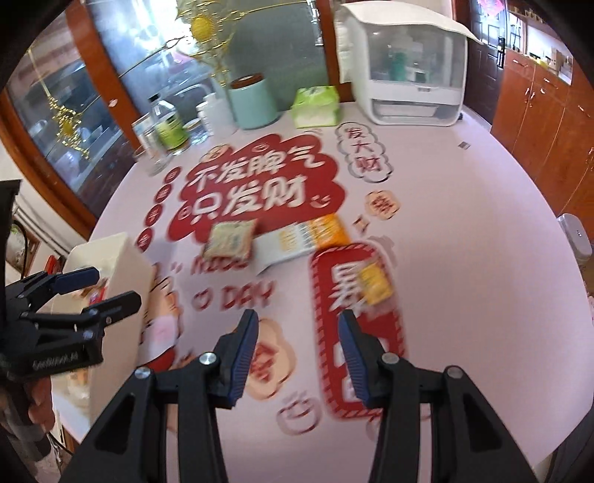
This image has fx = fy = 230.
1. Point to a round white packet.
not found
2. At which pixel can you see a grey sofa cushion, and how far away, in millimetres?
not in frame
3. Distance from camera to pixel (251, 390) minus distance to pixel (118, 302): what is it? A rough figure will do.
98 millimeters
4. Do you see a cream packet anywhere? Write 1 for yes and 0 for no.
1
